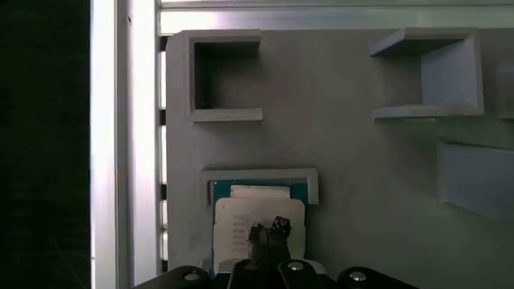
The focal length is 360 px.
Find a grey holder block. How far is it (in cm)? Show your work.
Pixel: (446, 55)
Endpoints: (424, 29), (428, 116)
Size in pixels = sqrt((428 - 424)**2 + (116 - 29)**2) = 87 px
True size ~ 3.8 cm
Distance = focal length * true size / size in pixels = 360 * 3.8 / 87 = 15.7 cm
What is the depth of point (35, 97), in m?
1.028
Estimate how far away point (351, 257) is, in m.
0.185
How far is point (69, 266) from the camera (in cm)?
100.0
